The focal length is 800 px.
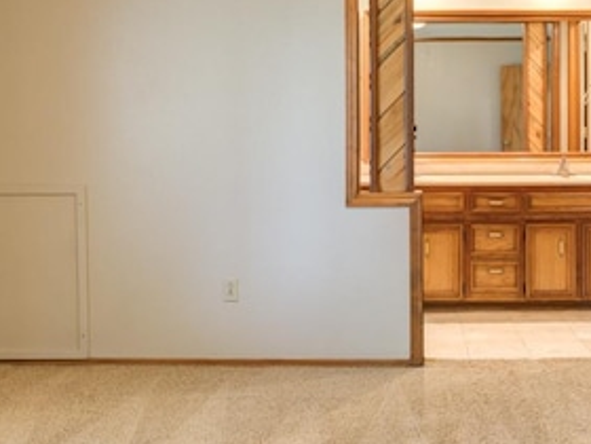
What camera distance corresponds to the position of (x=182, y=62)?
3.88 meters

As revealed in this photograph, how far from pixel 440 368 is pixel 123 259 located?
5.29ft

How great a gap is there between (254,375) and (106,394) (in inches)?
25.3

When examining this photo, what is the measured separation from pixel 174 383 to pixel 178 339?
0.30 meters

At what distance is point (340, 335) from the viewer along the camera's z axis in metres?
3.92

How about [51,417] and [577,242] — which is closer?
[51,417]

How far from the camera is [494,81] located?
5.50 metres

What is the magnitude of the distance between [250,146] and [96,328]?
3.77 feet

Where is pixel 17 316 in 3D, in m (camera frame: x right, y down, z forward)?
(-1.32, 0.44, 4.15)

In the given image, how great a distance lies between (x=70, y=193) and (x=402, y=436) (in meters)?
2.00

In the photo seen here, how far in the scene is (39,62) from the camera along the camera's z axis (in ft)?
13.0

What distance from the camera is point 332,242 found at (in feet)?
12.8

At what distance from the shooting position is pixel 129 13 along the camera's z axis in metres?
3.89

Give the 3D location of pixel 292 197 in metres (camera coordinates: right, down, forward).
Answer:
(-0.01, -0.12, 3.89)

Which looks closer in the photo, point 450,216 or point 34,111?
point 34,111

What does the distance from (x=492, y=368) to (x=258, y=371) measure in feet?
3.65

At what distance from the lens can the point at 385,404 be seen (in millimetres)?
3396

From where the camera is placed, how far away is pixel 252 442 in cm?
308

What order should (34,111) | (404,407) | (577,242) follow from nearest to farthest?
(404,407)
(34,111)
(577,242)

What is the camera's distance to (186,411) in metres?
3.44

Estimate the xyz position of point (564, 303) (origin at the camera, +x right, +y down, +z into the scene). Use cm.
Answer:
(175, 53, 509)

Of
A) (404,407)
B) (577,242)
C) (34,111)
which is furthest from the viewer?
(577,242)
